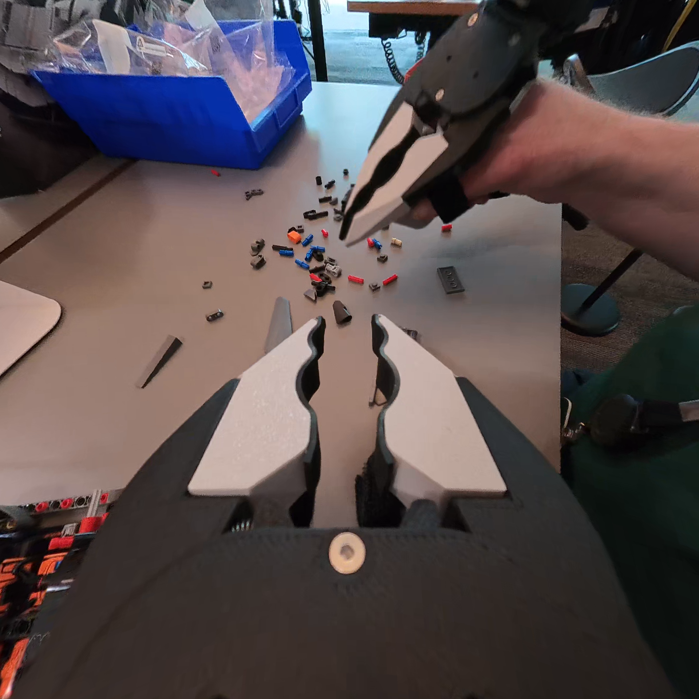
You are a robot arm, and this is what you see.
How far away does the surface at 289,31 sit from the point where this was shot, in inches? 16.6 inches
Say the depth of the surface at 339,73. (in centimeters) 260.0 centimeters
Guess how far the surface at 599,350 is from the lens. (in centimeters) 105.3 centimeters
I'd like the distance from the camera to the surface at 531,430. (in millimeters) 203 millimeters
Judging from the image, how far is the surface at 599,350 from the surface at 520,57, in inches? 47.8 inches
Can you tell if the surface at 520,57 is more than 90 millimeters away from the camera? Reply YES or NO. YES
